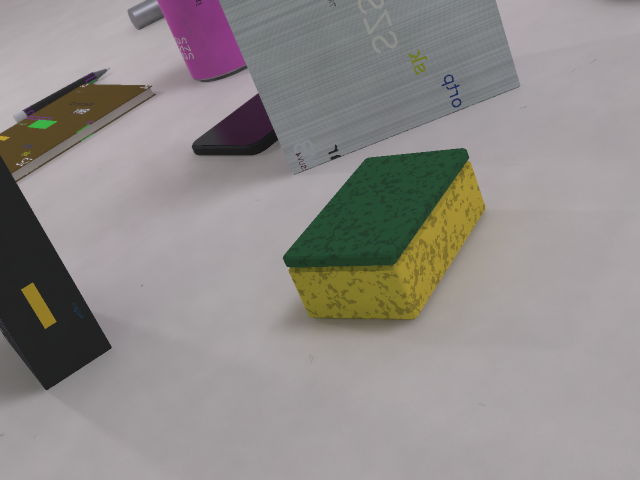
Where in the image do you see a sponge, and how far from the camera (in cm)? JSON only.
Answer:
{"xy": [387, 236], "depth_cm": 40.7}

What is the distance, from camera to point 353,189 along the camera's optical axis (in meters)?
0.459

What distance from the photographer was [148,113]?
828 mm

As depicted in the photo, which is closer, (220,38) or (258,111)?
(258,111)

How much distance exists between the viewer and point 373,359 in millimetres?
397

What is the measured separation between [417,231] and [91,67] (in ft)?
2.439

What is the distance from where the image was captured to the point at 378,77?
1.874 feet

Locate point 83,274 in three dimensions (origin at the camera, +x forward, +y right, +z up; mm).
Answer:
(583, -144, -21)

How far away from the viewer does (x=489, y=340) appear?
380mm

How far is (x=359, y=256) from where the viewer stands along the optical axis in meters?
0.402

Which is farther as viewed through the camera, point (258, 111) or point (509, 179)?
point (258, 111)

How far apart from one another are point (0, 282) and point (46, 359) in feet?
0.153

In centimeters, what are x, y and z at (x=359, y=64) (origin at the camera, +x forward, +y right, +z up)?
(56.6, 2.3, 10.4)

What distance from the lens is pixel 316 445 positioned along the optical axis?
36.3 cm

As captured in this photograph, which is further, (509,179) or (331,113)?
(331,113)

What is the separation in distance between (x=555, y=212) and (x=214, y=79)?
0.459 metres

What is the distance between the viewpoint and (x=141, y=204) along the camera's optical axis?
2.125 feet

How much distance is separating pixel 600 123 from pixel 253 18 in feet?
0.664
